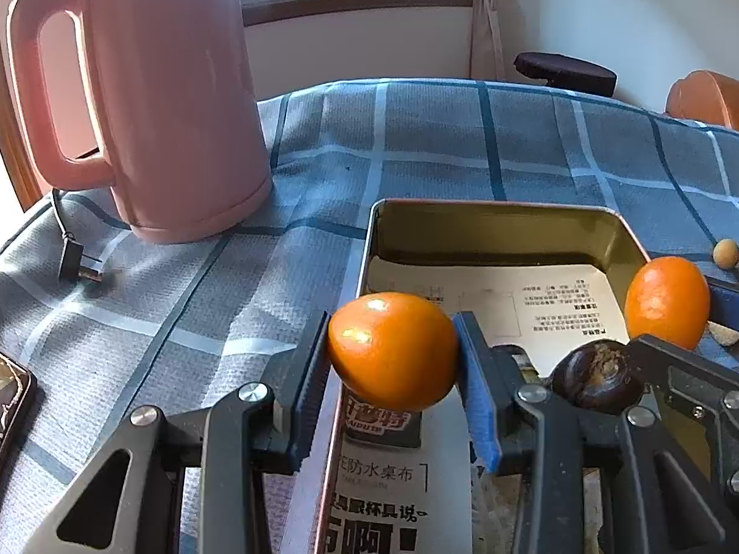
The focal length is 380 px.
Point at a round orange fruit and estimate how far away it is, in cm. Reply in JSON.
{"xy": [393, 347], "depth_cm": 9.2}
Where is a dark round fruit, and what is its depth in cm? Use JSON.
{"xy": [593, 378], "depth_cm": 13.2}
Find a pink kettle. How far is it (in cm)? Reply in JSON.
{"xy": [153, 1], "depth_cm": 16.8}
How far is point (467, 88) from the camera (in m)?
0.37
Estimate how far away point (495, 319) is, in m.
0.20
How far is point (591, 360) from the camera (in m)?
0.14
